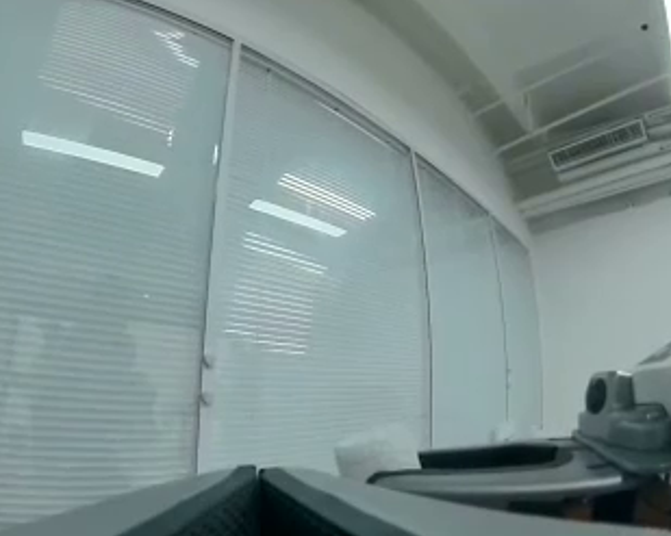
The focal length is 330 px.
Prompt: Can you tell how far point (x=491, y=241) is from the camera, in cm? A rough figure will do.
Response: 244cm

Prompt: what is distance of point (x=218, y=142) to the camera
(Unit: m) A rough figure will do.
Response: 0.96m

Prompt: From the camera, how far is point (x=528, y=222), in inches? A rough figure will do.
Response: 137in

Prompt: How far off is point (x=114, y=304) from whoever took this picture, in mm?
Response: 637mm

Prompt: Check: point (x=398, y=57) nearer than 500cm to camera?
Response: yes

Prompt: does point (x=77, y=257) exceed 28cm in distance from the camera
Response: yes

